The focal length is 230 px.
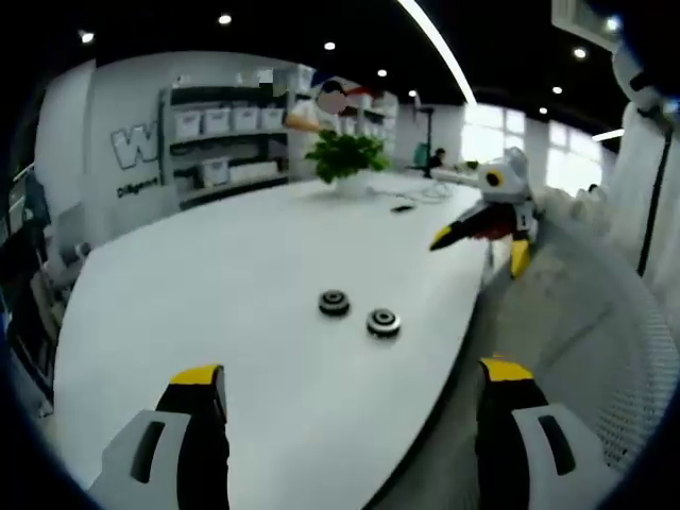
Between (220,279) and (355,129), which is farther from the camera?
(355,129)

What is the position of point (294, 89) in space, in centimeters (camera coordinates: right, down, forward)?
(-61.7, -205.9, 210.1)

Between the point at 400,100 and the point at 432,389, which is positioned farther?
the point at 400,100

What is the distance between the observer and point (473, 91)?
127.53 inches

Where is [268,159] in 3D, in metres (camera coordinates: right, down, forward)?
(-1.073, -1.391, 2.769)

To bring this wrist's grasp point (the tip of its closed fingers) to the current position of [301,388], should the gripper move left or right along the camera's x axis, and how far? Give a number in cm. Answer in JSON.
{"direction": "left", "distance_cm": 4.9}

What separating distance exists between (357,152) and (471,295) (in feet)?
2.349

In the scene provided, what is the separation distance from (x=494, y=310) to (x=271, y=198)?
98.9 cm

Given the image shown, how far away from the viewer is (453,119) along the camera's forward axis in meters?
4.005

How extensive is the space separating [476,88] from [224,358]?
5.240 meters

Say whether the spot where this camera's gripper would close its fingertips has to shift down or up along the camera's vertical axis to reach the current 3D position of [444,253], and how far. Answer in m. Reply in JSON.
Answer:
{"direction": "up", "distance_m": 0.075}

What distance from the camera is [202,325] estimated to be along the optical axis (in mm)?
267

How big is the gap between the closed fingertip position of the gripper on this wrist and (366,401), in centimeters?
11.0

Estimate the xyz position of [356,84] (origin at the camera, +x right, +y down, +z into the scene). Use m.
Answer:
(0.196, -3.325, 3.313)

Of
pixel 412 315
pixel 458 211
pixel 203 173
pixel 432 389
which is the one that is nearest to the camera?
pixel 432 389

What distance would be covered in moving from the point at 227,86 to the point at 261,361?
2479 millimetres

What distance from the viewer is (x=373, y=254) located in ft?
1.562

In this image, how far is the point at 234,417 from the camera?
160 millimetres

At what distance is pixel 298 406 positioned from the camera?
0.182m

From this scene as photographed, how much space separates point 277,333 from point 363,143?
84.2 cm

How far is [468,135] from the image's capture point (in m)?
3.931

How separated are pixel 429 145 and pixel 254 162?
220.1 centimetres

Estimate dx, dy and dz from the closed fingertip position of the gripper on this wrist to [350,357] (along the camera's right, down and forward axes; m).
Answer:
(0.001, 0.052, 0.126)

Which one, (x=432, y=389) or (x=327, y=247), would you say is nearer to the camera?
(x=432, y=389)

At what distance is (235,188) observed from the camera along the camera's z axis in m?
2.541

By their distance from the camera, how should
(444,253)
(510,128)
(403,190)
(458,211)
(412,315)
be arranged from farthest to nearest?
(510,128), (403,190), (458,211), (444,253), (412,315)

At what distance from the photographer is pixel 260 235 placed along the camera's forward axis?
56.9cm
